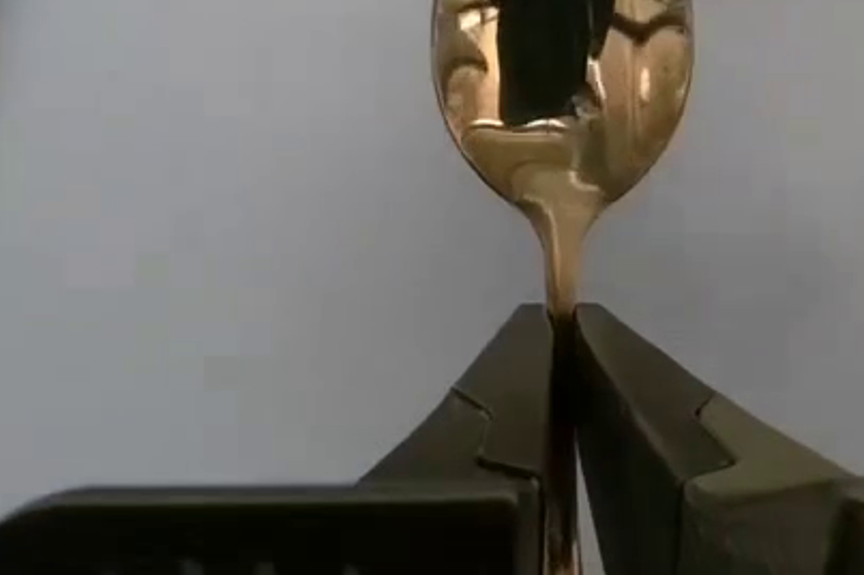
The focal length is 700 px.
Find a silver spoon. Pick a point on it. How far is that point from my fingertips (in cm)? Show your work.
Where the fingertips would meet: pixel (577, 347), depth ≈ 10.9 cm
Silver spoon: pixel (562, 22), depth ≈ 10.2 cm
Forward = object depth - fingertip depth = 10.2 - 10.9 = -0.7 cm
Right of the fingertips ≈ -0.3 cm
Down from the fingertips ≈ -4.9 cm
Total distance = sqrt(forward^2 + right^2 + down^2) = sqrt((-0.7)^2 + (-0.3)^2 + (-4.9)^2) = 5.0 cm
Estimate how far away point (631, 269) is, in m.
0.140
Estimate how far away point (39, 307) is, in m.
0.178
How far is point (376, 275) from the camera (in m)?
0.155
